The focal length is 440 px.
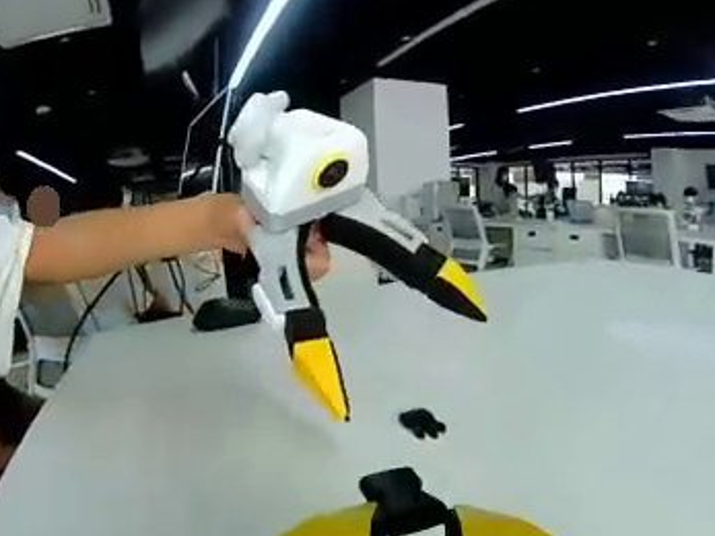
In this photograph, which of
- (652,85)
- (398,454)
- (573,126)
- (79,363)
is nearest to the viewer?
(398,454)

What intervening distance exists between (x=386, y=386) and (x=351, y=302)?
0.347 metres

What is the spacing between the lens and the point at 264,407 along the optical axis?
0.308 m

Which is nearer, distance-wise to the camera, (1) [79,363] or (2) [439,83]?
(1) [79,363]

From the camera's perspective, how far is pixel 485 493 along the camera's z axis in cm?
18.1

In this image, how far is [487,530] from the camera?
85 millimetres

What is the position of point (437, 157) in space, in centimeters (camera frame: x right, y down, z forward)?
(95.8, -137.9, 519.4)

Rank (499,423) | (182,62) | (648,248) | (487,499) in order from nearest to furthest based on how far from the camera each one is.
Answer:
(487,499) → (499,423) → (182,62) → (648,248)

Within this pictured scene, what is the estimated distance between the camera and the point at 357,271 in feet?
7.480

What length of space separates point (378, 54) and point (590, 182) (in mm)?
3253

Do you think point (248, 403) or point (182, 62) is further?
point (182, 62)

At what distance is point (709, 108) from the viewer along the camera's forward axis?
387.7 centimetres

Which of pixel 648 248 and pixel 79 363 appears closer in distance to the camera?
pixel 79 363

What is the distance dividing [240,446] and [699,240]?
276.0 cm

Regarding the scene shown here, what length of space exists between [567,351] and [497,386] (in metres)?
0.110

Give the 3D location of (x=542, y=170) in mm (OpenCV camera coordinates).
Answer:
(2450, -1385, 5397)

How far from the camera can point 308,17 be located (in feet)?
12.041

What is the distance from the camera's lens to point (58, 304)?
3.852 feet

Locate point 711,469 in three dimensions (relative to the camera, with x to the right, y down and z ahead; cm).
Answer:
(18.4, 10.2, 15.2)

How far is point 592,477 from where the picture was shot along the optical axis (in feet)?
0.576

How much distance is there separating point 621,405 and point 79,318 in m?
1.398

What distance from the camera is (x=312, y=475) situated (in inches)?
8.39

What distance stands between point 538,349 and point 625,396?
12.5 cm
